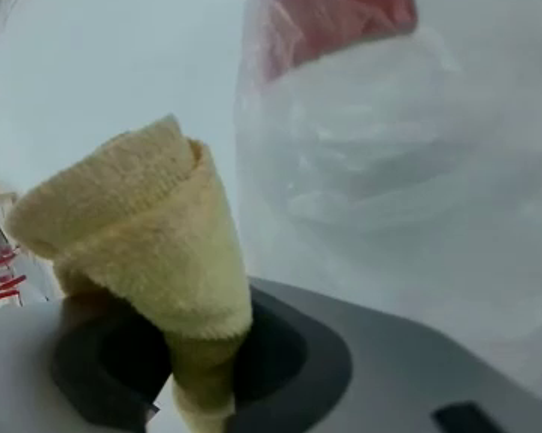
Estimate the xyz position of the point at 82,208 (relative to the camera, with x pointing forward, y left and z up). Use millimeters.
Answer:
(50, 51, 0)

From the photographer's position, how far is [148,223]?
57 millimetres

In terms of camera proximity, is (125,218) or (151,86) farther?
(151,86)

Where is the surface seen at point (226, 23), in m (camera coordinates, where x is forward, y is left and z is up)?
(0.273, 0.053, 0.298)

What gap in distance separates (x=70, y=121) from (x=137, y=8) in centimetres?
40.6

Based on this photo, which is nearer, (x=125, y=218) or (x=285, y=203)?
(x=125, y=218)

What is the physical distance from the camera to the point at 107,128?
1.368ft

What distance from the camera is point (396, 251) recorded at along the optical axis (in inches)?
11.67

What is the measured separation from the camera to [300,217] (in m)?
0.328

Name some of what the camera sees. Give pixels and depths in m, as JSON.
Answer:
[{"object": "cloth", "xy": [151, 236], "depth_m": 0.057}]

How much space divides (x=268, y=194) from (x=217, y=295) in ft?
0.868

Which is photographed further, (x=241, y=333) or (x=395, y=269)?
(x=395, y=269)

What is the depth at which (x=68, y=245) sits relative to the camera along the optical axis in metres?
0.053

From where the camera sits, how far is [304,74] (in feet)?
0.883

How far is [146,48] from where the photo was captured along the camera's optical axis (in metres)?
0.329

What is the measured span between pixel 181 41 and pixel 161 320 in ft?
1.407

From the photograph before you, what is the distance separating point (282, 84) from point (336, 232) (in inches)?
8.24

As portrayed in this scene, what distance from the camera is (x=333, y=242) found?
321 millimetres
